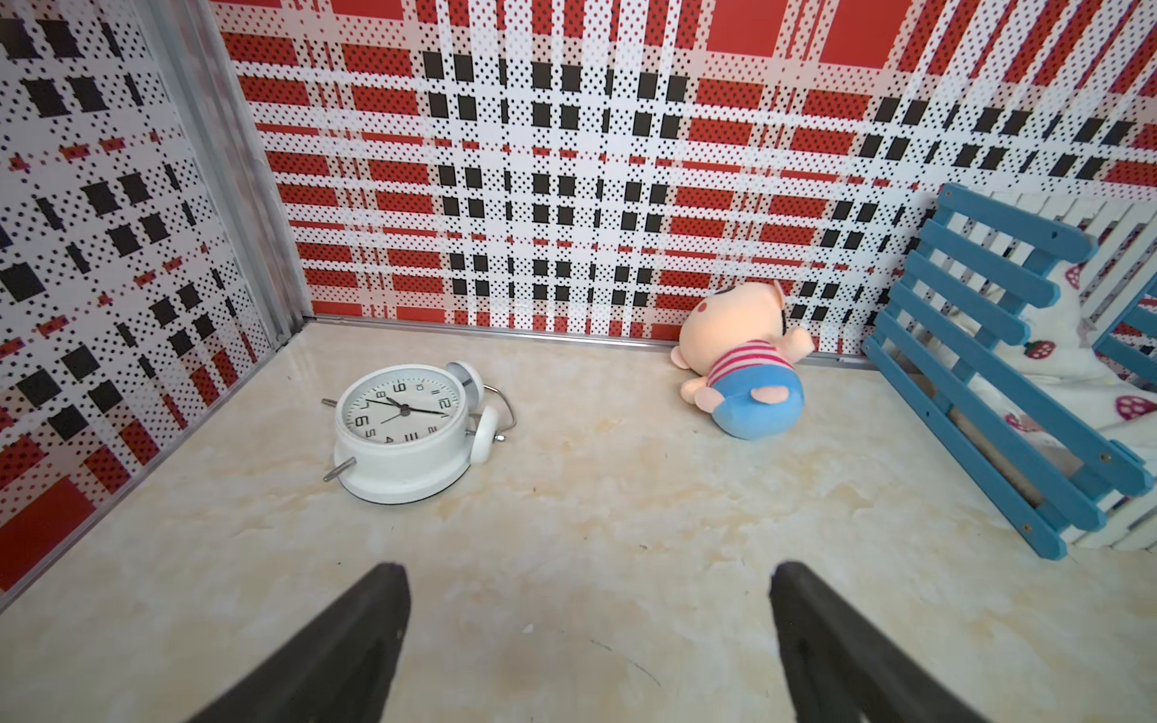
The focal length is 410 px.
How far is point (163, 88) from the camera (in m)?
0.38
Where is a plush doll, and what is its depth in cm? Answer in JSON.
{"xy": [745, 388], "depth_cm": 37.1}
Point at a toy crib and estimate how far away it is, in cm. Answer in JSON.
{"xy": [977, 388], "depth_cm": 41.7}
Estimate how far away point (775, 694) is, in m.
0.24
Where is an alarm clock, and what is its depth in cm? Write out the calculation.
Location: (404, 433)
Opposite edges: (408, 364), (414, 501)
Span in the image = √((414 - 408)² + (501 - 364)²) = 137 px
Real span ≈ 11.6 cm
Distance = focal length · real span / span in the image = 410 · 11.6 / 137 = 34.7 cm
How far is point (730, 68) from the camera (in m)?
0.41
